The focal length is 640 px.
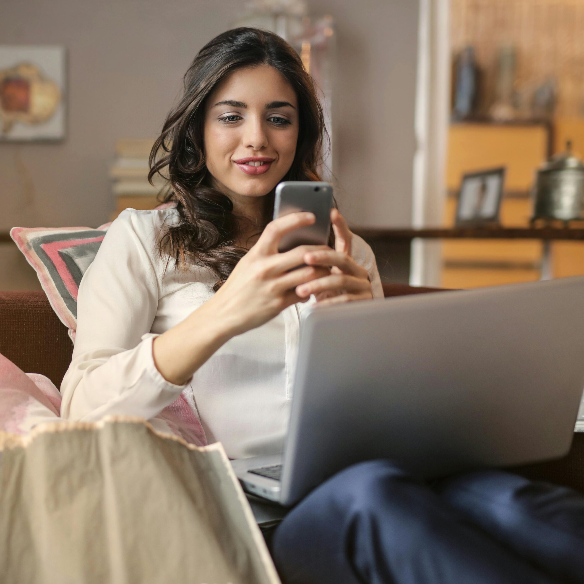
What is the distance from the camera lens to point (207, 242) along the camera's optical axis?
3.69 ft

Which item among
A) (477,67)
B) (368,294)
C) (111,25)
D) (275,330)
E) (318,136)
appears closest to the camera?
(368,294)

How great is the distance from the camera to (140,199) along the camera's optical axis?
2564 millimetres

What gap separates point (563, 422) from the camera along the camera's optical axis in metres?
0.79

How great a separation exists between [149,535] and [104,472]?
83mm

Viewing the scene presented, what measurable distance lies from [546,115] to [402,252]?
7.28 feet

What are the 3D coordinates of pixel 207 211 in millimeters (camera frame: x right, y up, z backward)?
(-153, 147, -1167)

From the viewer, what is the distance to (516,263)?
415 centimetres

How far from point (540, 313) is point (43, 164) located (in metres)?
2.55

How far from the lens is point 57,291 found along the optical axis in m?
1.16

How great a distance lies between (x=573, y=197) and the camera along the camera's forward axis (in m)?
2.44

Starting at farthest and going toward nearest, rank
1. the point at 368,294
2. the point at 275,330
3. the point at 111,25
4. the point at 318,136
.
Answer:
the point at 111,25
the point at 318,136
the point at 275,330
the point at 368,294

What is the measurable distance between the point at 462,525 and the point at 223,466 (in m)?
0.26

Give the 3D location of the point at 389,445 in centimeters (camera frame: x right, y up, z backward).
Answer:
(10, -16, -68)

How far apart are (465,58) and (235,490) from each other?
381cm

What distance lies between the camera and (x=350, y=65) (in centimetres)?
297

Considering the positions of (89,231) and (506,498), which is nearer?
(506,498)

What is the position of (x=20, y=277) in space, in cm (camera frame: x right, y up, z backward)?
(-111, 6, -262)

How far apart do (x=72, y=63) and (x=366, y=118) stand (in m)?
1.32

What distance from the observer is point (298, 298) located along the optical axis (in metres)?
0.73

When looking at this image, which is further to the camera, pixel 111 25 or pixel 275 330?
pixel 111 25

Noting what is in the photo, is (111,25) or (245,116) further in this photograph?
(111,25)

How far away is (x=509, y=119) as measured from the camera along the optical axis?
4.08 m
